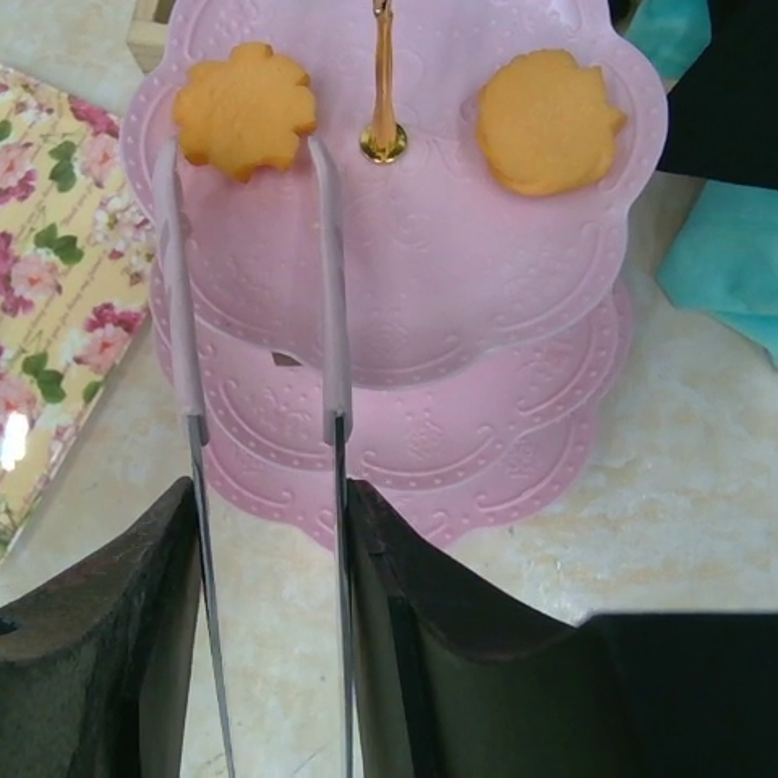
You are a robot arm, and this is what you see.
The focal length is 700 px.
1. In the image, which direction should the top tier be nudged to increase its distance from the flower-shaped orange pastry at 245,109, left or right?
right
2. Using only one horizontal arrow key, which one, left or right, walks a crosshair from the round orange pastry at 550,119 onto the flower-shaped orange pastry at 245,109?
left
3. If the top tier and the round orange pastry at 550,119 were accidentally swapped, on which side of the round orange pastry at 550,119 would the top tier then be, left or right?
right
